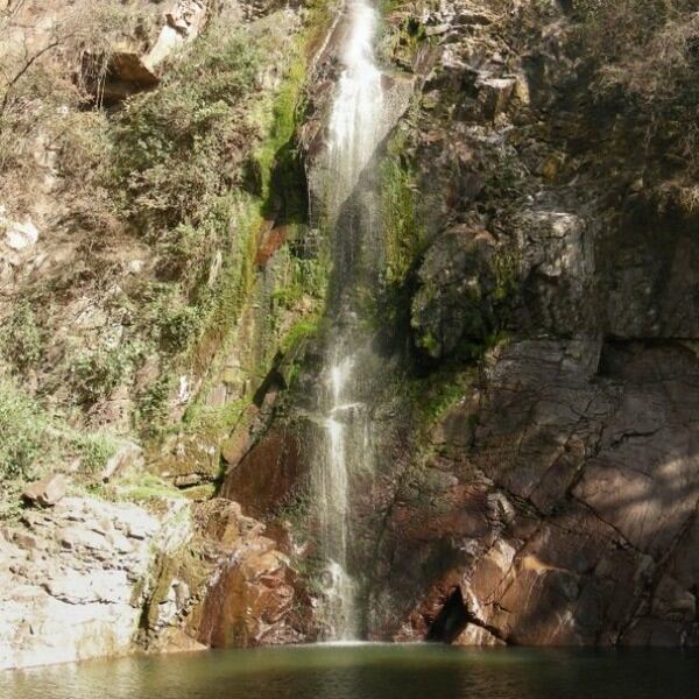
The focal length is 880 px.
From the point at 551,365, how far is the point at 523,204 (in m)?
3.74

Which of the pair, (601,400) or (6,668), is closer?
(6,668)

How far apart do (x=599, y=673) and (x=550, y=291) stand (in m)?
7.70

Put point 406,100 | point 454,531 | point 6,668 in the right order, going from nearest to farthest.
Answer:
point 6,668
point 454,531
point 406,100

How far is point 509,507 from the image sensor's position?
15.2 metres

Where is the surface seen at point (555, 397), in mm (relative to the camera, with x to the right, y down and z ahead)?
(3746, 881, 16000)

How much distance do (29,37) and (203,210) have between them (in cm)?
949

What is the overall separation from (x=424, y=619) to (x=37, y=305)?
1100 centimetres

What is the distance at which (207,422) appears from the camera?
17406mm

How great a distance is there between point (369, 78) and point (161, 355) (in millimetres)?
8175

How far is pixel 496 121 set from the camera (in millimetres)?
19859

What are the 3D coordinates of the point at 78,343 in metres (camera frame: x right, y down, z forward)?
(-5.76, -0.14, 18.69)

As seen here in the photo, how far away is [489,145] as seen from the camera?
19.2 metres

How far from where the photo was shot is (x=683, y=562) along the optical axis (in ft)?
47.9

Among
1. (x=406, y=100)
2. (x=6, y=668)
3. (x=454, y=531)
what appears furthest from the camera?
(x=406, y=100)

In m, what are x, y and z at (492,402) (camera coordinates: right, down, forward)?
(2.64, 0.98, 16.22)

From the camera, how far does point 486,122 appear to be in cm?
1977

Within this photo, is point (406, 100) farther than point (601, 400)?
Yes

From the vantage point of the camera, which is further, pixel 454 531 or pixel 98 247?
pixel 98 247

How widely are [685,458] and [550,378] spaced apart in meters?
2.71

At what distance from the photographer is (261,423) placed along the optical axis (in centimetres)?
1695

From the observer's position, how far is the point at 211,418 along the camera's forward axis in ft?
57.3

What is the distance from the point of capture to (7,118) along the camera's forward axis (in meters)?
22.1
